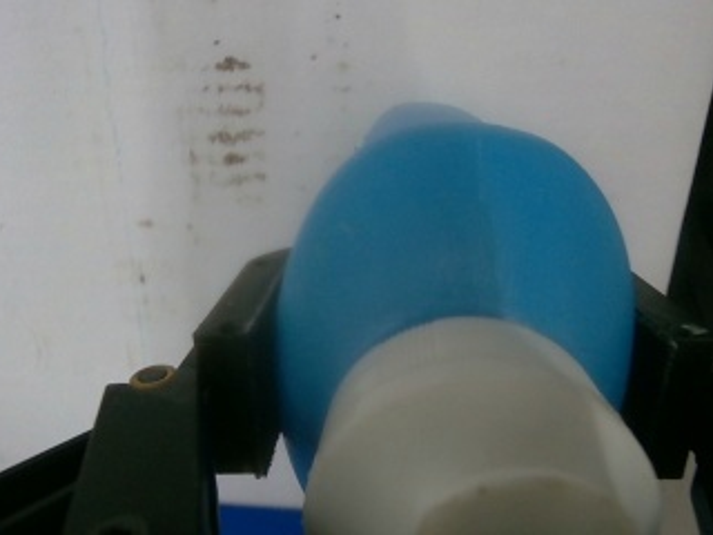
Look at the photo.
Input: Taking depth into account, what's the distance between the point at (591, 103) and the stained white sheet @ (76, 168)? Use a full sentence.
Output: Measured in 3D, the distance from the point at (591, 103) to the stained white sheet @ (76, 168) is 26.4 cm.
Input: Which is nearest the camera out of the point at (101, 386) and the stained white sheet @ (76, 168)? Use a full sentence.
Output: Between the point at (101, 386) and the stained white sheet @ (76, 168), the one that comes first in depth is the stained white sheet @ (76, 168).
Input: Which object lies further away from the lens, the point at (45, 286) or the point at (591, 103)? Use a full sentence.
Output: Out of the point at (45, 286) and the point at (591, 103), the one further from the camera is the point at (45, 286).
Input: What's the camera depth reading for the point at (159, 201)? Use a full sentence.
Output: From the viewpoint of this photo, the point at (159, 201) is 26.0 cm away.
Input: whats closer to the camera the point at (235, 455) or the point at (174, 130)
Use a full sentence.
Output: In the depth comparison of the point at (235, 455) and the point at (174, 130), the closer one is the point at (235, 455).
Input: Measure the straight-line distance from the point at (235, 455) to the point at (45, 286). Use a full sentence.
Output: Between the point at (235, 455) and the point at (45, 286), the distance is 25.2 cm.
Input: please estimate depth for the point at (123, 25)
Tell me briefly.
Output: The point at (123, 25) is at a depth of 23.6 cm.
